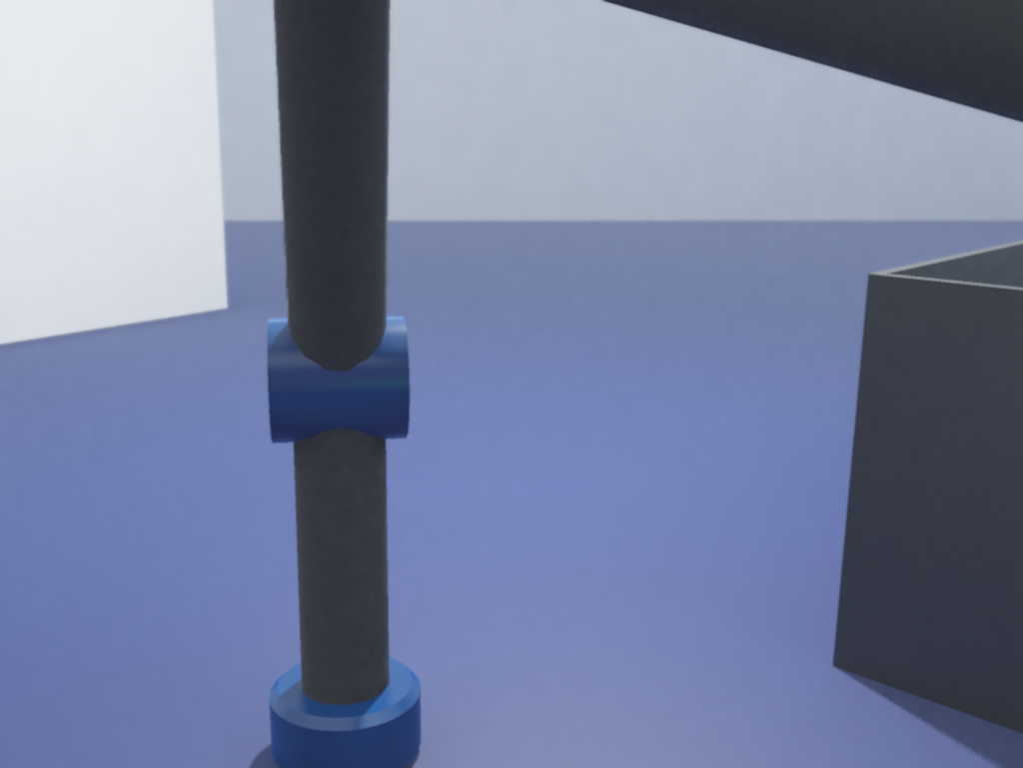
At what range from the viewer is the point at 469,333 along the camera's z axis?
1.54 meters

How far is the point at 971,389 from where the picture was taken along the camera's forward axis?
530 millimetres

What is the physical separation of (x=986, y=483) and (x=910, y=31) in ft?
1.25

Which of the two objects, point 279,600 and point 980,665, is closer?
point 980,665

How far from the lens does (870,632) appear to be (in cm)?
58.8

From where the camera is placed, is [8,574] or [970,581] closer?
[970,581]

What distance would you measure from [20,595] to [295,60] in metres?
0.45

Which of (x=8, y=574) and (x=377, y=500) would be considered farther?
(x=8, y=574)

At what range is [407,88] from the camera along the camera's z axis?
10.498 ft

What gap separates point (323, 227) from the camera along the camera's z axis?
41.6 centimetres

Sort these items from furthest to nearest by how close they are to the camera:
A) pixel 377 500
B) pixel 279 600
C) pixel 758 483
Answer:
pixel 758 483
pixel 279 600
pixel 377 500

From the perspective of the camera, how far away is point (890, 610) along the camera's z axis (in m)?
0.58

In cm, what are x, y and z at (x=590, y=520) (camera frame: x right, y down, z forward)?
(6.0, 10.3, 82.4)

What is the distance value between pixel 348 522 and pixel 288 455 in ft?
1.69

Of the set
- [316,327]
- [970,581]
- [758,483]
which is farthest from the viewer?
[758,483]

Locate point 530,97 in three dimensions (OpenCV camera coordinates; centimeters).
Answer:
(5.9, -86.0, 326.2)

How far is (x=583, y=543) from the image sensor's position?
779 millimetres

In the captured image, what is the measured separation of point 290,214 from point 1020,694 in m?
0.42

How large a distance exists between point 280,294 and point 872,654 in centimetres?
143.8

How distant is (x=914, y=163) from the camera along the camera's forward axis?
349.9 cm

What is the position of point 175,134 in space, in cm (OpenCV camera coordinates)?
(-49.0, -36.4, 158.4)

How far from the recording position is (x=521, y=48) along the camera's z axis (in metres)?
3.22

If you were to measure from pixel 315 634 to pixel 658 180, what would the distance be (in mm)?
3039
